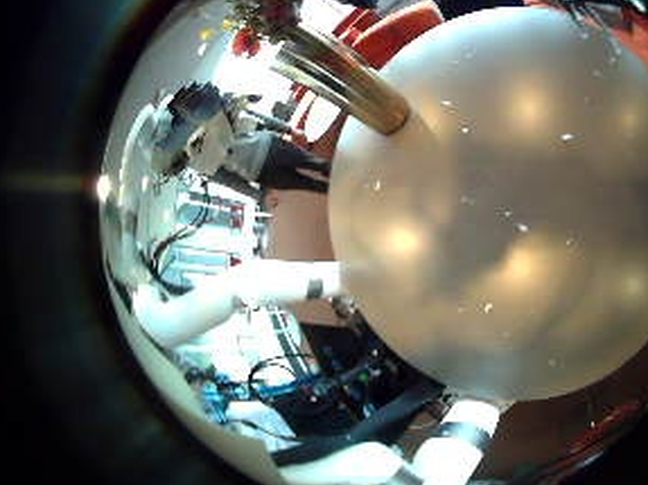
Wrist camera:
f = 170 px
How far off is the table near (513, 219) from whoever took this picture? The estimated depth of the table near (513, 219) from the camera is 119 mm.
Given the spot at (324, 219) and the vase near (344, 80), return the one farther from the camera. Out of the spot at (324, 219) and the vase near (344, 80), the one further from the camera is the spot at (324, 219).
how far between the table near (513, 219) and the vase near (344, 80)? The estimated distance from the vase near (344, 80) to the table near (513, 219) is 342 mm.
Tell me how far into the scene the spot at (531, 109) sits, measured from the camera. Looking through the camera, the spot at (531, 109) is about 59 mm away.
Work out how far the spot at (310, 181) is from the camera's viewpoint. The depth at the spot at (310, 181) is 1441 mm.
